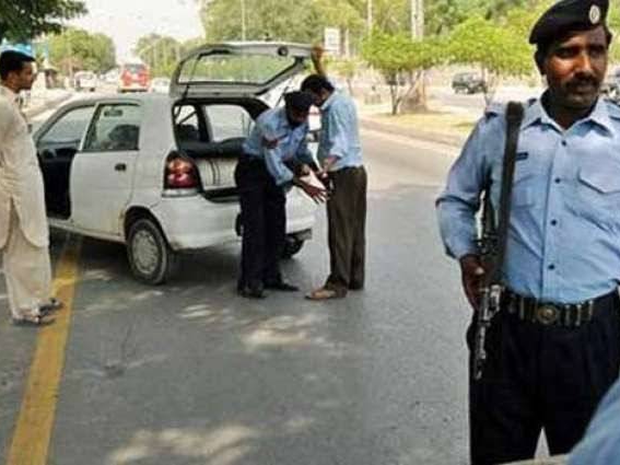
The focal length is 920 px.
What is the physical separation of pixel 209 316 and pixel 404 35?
25.2 meters

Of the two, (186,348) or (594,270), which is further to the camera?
(186,348)

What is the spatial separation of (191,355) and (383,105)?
3489 centimetres

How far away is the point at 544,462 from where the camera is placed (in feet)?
6.26

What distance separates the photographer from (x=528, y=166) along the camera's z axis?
8.54ft

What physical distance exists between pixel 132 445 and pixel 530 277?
2.22 meters

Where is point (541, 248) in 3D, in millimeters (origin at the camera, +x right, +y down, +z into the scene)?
(660, 47, 2600)

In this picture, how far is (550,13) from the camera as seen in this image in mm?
2572

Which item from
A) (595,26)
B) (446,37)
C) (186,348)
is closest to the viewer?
(595,26)

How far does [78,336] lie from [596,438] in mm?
5001

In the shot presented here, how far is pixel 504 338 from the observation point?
8.68 ft

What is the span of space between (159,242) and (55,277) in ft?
3.75

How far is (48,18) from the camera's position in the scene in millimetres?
21955

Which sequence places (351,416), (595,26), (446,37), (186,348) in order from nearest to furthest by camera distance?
(595,26) < (351,416) < (186,348) < (446,37)

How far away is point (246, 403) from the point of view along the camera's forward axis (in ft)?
15.2

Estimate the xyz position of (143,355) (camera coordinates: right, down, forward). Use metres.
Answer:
(-0.98, 0.73, 5.45)

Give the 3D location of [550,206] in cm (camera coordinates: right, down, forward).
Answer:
(68, -7, 258)

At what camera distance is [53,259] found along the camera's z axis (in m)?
8.35

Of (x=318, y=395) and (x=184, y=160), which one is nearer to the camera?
(x=318, y=395)

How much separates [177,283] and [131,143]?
1177 mm

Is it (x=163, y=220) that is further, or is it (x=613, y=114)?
(x=163, y=220)

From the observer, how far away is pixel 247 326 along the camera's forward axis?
19.8ft

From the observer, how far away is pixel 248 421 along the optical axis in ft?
14.4
